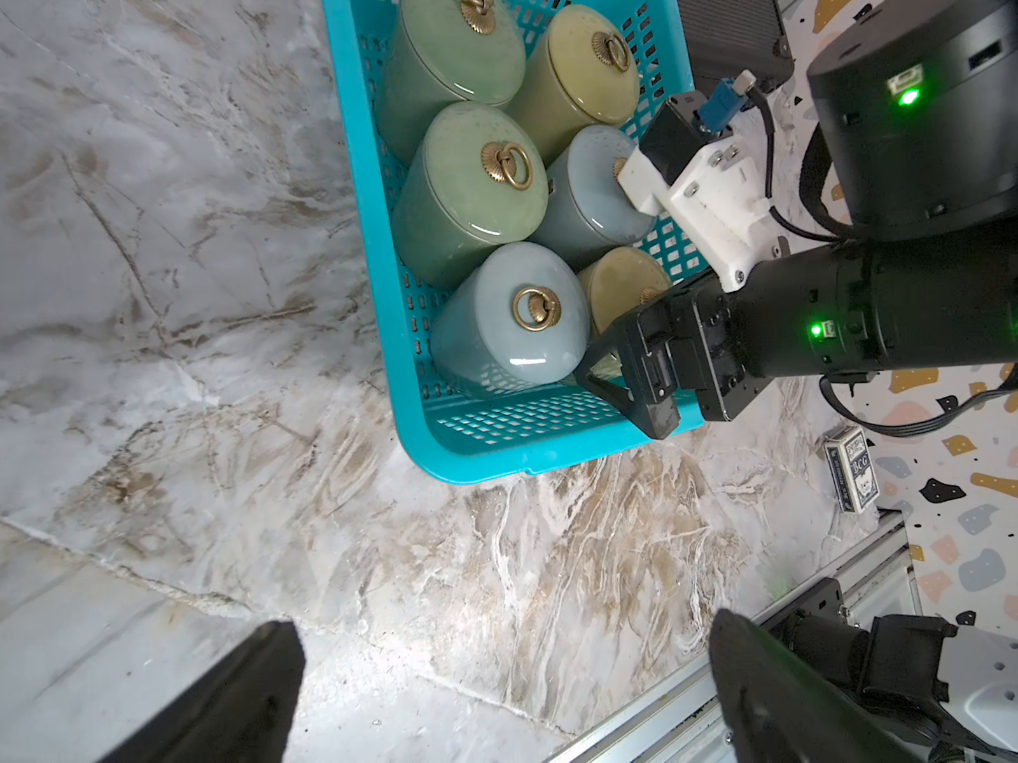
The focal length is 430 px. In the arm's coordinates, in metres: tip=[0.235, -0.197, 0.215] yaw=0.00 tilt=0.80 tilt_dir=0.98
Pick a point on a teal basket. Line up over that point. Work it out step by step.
Teal basket: pixel (541, 430)
Going straight down, the gripper lands at: (347, 533)
Gap right in the picture ≈ 0.086 m
Gap up in the picture ≈ 0.056 m
Picture right, in the arm's axes = (cos(yaw), sin(yaw)) = (cos(0.00), sin(0.00)) = (1.000, 0.000)
Picture up, in the arm's axes = (-sin(yaw), cos(yaw)) = (0.000, 1.000)
Move = gap right * picture right + gap up * picture up = 0.086 * (1.000, 0.000) + 0.056 * (0.000, 1.000) = (0.086, 0.056) m
Goal = tip + move = (0.235, -0.197) + (0.086, 0.056) = (0.321, -0.141) m
Length of the move = sqrt(0.086^2 + 0.056^2) = 0.103 m
Lined up before the move (within 0.02 m)? 0.103 >= 0.02, so no
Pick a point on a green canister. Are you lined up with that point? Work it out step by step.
Green canister: pixel (579, 91)
Going straight down, the gripper lands at: (347, 533)
Gap right in the picture ≈ 0.112 m
Gap up in the picture ≈ 0.264 m
Picture right, in the arm's axes = (cos(yaw), sin(yaw)) = (cos(0.00), sin(0.00)) = (1.000, 0.000)
Picture up, in the arm's axes = (-sin(yaw), cos(yaw)) = (0.000, 1.000)
Move = gap right * picture right + gap up * picture up = 0.112 * (1.000, 0.000) + 0.264 * (0.000, 1.000) = (0.112, 0.264) m
Goal = tip + move = (0.235, -0.197) + (0.112, 0.264) = (0.347, 0.067) m
Length of the move = sqrt(0.112^2 + 0.264^2) = 0.287 m
Lined up (within 0.02 m)? 0.287 >= 0.02, so no
